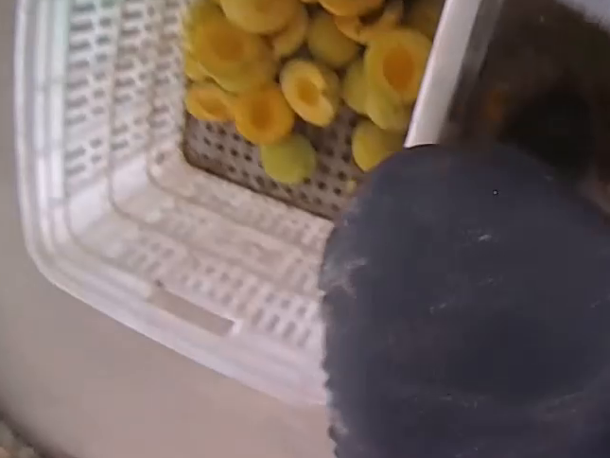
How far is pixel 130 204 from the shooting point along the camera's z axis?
2.162 feet

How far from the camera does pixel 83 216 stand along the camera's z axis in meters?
0.587

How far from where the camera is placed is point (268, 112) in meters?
0.646

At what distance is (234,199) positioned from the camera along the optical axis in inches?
27.53
